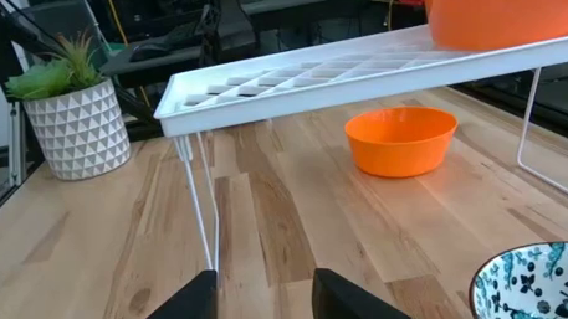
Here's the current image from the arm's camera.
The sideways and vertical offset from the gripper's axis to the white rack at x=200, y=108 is 29mm to the left and 31mm up.
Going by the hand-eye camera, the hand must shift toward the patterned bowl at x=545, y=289 down.
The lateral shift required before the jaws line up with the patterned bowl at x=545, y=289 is 174mm to the right.
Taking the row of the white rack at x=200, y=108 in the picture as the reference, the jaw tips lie below it.
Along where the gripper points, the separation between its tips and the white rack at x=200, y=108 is 164mm.
